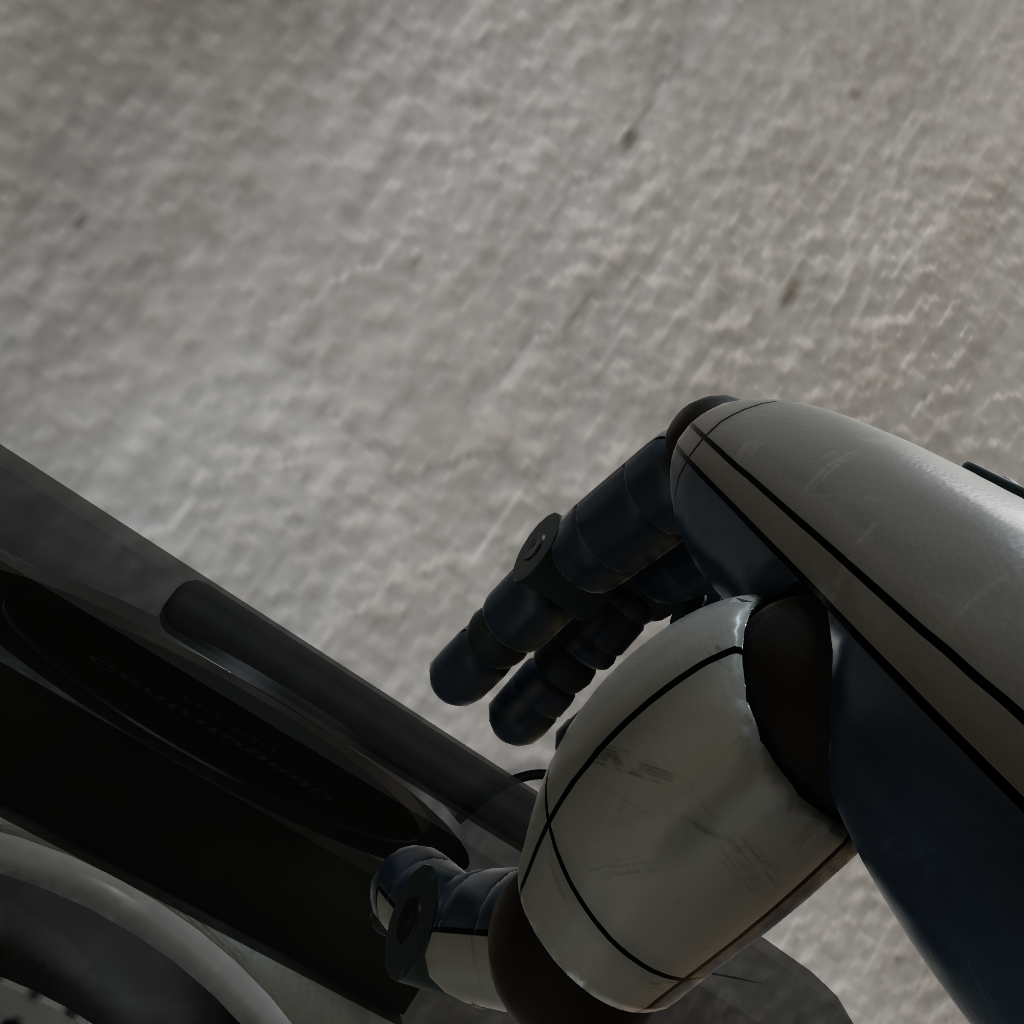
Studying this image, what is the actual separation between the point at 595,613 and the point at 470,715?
38.7 centimetres

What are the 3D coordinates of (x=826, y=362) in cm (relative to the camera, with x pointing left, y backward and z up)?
(-22.6, -60.5, 10.7)

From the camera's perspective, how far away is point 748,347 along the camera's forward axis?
1.928 feet

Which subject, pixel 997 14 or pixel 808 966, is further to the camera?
pixel 997 14

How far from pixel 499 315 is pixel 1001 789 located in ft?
1.651

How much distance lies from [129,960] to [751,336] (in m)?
0.542

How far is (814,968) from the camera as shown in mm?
598

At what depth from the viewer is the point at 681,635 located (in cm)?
8.7

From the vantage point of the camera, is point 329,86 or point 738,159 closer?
point 329,86

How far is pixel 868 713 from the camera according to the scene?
0.069 m

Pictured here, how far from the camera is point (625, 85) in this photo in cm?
56.4

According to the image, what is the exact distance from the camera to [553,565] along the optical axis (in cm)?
15.7

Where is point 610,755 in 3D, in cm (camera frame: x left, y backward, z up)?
(-1.0, -8.6, -2.5)

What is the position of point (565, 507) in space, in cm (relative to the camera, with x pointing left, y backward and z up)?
(-3.5, -54.9, 0.3)

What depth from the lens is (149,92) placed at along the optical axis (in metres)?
0.481

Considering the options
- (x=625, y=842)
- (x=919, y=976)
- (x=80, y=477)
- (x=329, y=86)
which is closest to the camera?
(x=625, y=842)

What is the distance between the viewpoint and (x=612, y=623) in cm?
17.7

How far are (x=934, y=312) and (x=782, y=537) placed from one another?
0.633 m

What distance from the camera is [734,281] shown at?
0.585 m

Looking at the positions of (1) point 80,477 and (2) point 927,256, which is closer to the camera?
(1) point 80,477

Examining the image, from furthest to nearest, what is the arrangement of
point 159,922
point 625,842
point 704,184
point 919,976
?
point 919,976
point 704,184
point 159,922
point 625,842

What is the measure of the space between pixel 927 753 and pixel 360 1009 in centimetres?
39.8

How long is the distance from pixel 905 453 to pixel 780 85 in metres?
0.603
